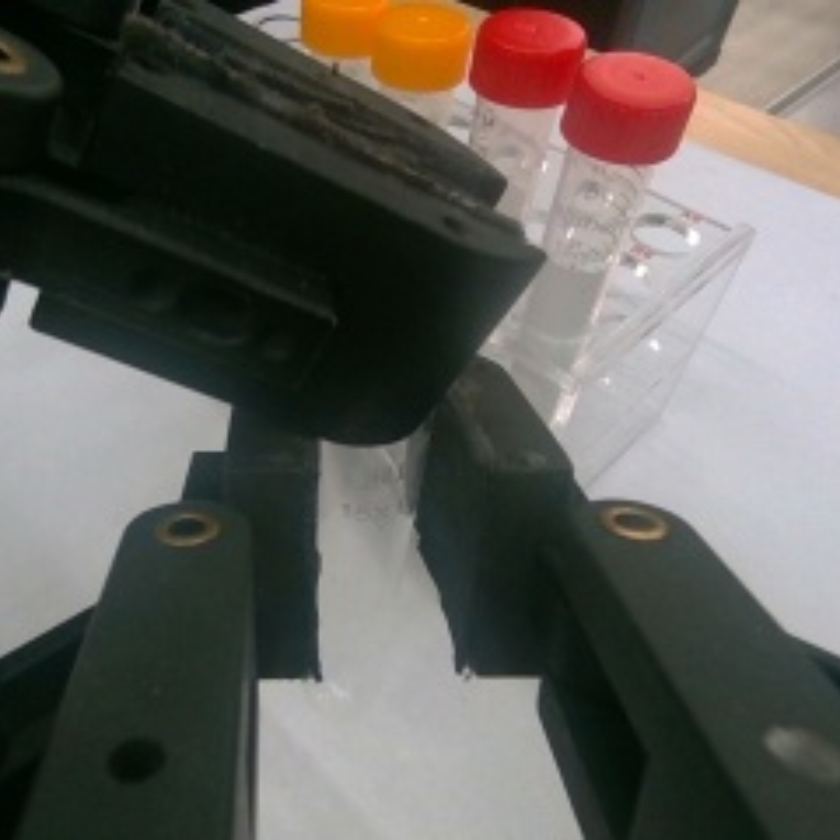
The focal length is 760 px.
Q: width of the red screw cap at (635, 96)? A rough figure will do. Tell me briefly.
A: Maybe 19 millimetres.
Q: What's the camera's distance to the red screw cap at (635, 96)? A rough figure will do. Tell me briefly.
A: Roughly 127 millimetres from the viewpoint.
